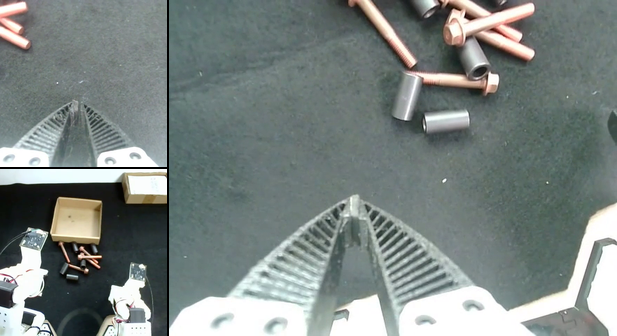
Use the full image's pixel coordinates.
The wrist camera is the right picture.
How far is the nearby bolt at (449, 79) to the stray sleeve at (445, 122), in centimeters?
3 cm

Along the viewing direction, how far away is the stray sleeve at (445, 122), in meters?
0.24 m

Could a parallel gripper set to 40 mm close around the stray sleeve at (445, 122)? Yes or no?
yes

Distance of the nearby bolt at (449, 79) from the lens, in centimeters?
24 cm

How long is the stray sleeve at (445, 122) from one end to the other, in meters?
0.04 m

